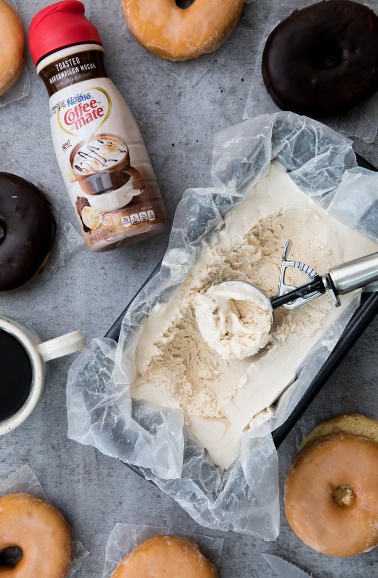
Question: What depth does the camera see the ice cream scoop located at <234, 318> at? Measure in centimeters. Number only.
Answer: 56.8

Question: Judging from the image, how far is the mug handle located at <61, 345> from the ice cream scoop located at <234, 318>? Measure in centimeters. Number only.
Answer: 12.3

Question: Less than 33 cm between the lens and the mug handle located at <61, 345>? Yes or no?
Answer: No.

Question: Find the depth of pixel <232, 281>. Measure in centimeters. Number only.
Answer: 56.8

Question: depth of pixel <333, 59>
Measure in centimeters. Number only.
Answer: 59.1

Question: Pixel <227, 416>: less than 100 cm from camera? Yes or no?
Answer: Yes.

